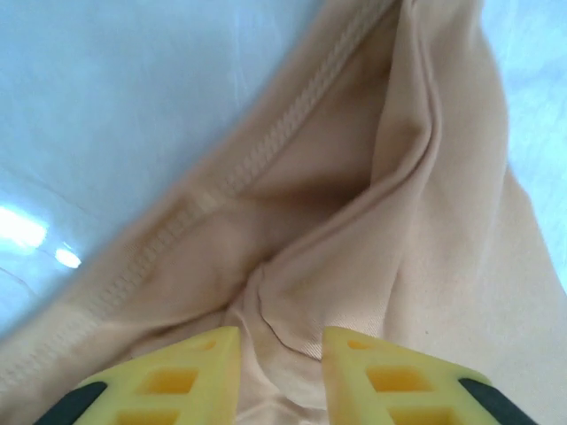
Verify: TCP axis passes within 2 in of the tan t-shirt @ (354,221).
Yes
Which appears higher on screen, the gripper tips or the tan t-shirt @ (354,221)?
The tan t-shirt @ (354,221)
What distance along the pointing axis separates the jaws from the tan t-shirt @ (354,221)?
Roughly 0.6 in
